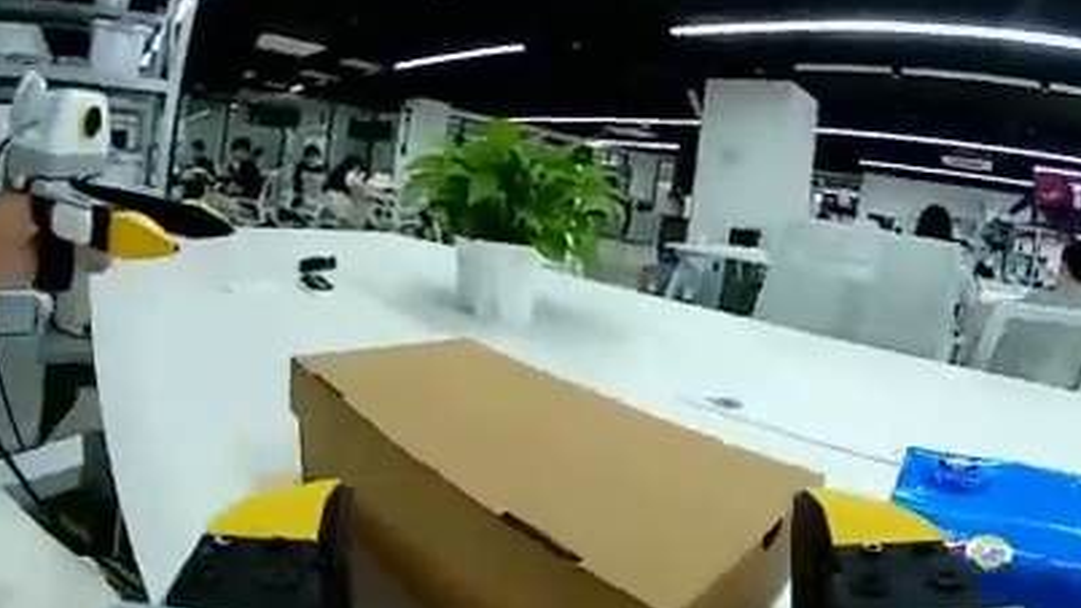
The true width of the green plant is 17.5 cm.
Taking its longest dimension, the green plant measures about 37.9 cm.
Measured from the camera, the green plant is 88.9 cm away.
